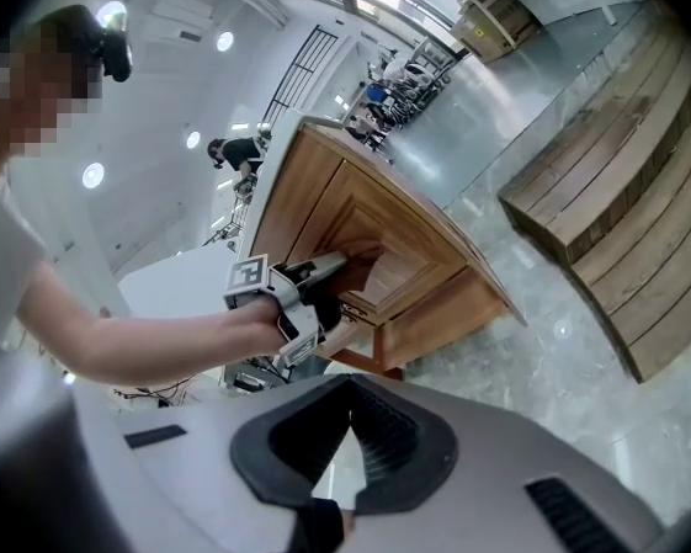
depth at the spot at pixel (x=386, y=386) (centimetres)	8.5
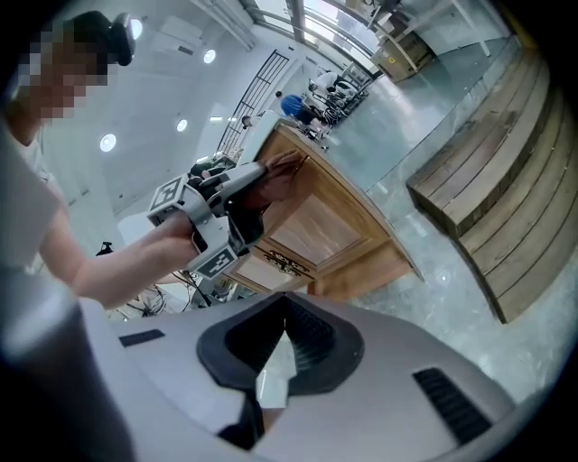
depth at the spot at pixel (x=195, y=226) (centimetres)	14.9
